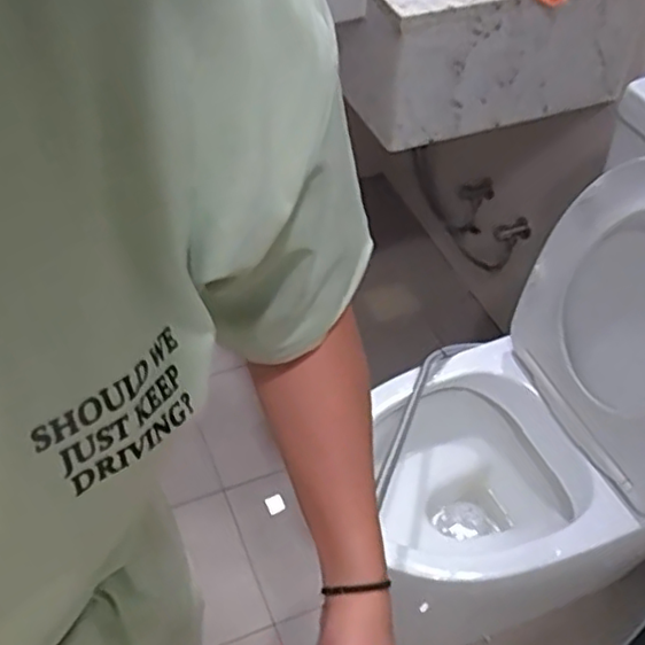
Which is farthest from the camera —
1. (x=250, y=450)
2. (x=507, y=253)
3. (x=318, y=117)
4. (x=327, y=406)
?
(x=507, y=253)

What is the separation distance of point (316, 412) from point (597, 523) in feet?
2.352

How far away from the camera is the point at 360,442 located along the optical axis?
48.8cm

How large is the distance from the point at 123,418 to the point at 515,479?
1062 mm

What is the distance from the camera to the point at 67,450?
235 millimetres

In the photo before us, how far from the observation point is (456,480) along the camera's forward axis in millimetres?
1256

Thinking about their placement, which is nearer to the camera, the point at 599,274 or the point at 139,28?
the point at 139,28

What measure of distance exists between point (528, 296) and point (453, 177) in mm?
635

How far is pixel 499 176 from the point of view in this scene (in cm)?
165.0

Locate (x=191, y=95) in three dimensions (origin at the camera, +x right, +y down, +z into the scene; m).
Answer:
(-0.041, -0.070, 0.235)

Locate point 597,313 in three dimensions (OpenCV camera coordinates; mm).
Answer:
(379, -11, 1013)

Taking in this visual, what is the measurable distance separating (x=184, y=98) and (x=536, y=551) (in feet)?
3.230

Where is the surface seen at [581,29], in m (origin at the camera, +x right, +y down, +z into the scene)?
(0.376, -0.423, 1.098)

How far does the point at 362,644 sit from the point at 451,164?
1.409 meters

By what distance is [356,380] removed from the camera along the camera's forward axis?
0.489 m

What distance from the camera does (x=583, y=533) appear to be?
1043 millimetres

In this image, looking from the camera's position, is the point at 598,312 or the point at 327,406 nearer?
the point at 327,406

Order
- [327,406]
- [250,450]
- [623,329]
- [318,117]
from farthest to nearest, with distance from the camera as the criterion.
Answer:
[250,450] → [623,329] → [327,406] → [318,117]

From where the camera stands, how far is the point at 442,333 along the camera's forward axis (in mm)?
1876

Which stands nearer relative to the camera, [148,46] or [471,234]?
[148,46]

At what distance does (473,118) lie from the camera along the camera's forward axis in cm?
114.5

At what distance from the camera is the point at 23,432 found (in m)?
0.221

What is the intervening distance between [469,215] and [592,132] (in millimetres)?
340
